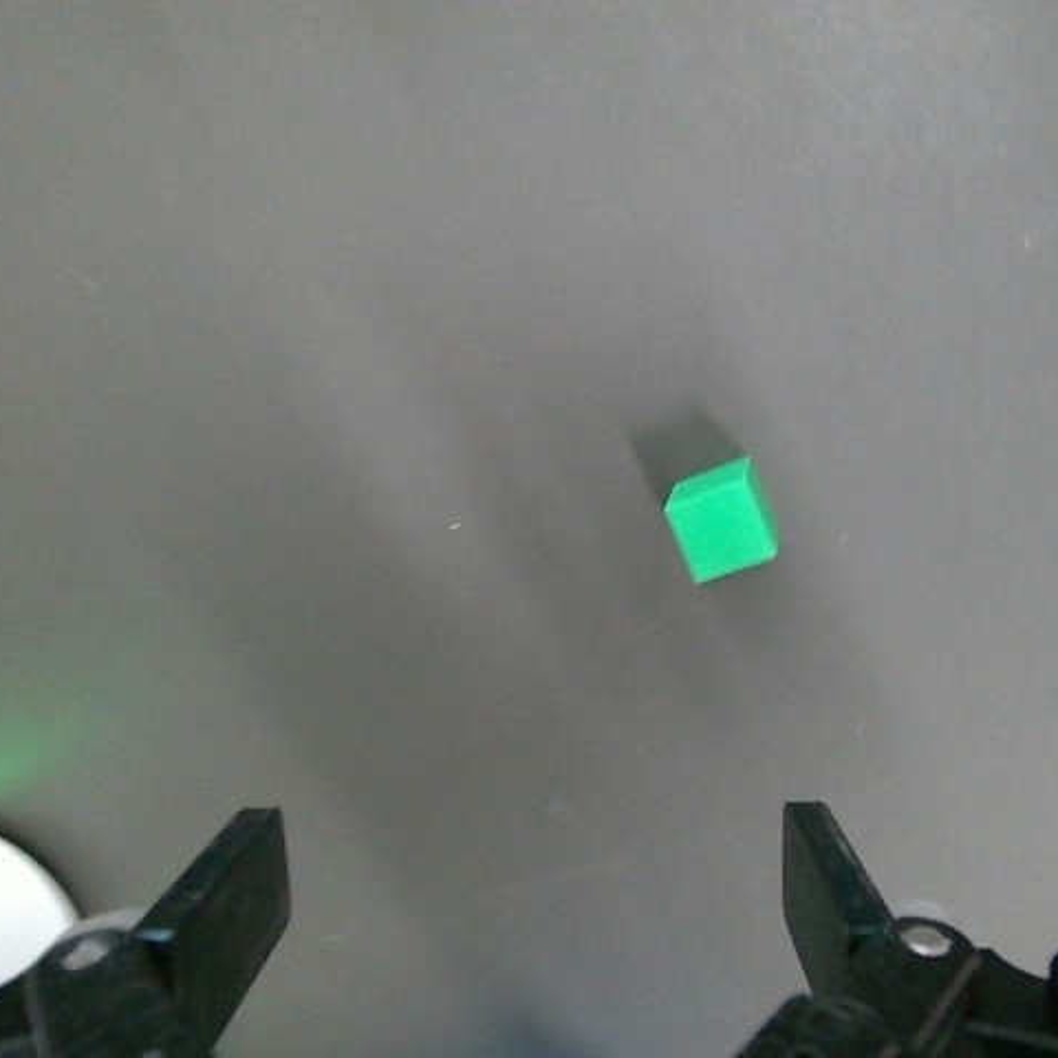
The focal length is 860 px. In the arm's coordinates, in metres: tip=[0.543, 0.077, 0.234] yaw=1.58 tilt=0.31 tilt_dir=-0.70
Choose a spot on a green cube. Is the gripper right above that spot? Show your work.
Green cube: pixel (719, 512)
Where the gripper would land: (666, 529)
Offset right in the picture ≈ 0.022 m
Offset up in the picture ≈ 0.009 m
Picture right, in the arm's axes = (cos(yaw), sin(yaw)) = (cos(1.58), sin(1.58)) = (-0.009, 1.000)
Picture up, in the arm's axes = (-sin(yaw), cos(yaw)) = (-1.000, -0.009)
Move = offset right × picture right + offset up × picture up = 0.022 × (-0.009, 1.000) + 0.009 × (-1.000, -0.009) = (-0.009, 0.022) m
Goal = tip + move = (0.543, 0.077) + (-0.009, 0.022) = (0.534, 0.099) m
Length of the move = √((-0.009)² + 0.022²) = 0.024 m
Lined up (within 0.02 m)? 0.024 ≥ 0.02, so no
